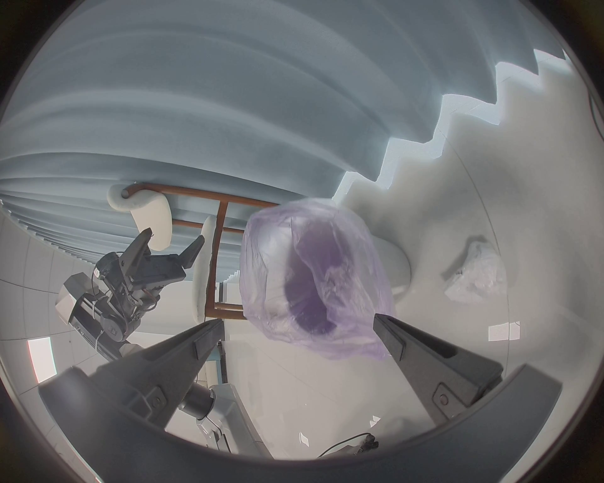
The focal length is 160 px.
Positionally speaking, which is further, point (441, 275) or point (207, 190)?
point (207, 190)

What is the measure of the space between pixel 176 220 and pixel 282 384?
1054mm

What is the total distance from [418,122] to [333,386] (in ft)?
2.672

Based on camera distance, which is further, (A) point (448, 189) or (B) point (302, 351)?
(B) point (302, 351)

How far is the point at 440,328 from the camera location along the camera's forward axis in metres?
0.261

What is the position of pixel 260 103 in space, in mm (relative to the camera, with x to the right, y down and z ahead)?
(-78, -259, 246)

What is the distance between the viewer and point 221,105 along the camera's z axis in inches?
8.67

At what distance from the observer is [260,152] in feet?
1.352

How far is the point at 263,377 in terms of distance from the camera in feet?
3.315

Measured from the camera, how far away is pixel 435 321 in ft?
0.902

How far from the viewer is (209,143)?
34.5cm

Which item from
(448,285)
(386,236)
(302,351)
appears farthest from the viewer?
(302,351)

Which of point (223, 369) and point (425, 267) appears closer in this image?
point (425, 267)

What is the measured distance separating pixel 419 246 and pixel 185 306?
158.33 inches

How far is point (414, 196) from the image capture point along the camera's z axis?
35.9 cm

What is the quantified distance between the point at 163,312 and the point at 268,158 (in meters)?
4.061

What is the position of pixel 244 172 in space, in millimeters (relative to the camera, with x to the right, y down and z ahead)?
(-163, -199, 435)

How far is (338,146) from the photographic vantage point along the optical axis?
1.185 ft

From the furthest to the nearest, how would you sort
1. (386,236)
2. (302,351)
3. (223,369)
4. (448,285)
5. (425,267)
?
1. (223,369)
2. (302,351)
3. (386,236)
4. (425,267)
5. (448,285)

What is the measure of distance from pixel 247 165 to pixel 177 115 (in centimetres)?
22.6

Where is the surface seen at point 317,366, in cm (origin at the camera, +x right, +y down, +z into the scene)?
(6.6, 50.0, 55.7)

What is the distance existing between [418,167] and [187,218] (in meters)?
0.919

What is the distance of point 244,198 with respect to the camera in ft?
1.850
